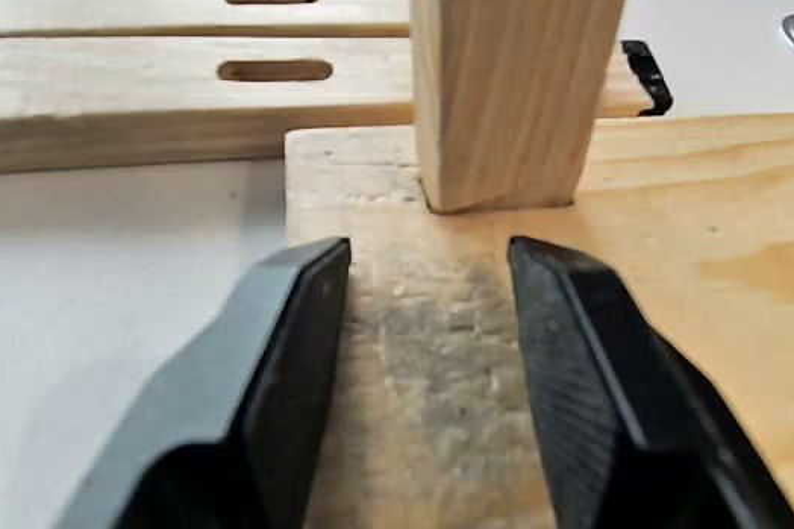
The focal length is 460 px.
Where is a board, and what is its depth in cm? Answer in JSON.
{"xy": [9, 103], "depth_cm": 12.3}
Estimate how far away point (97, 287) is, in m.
0.116
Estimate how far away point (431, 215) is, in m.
0.116
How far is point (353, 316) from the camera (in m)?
0.099
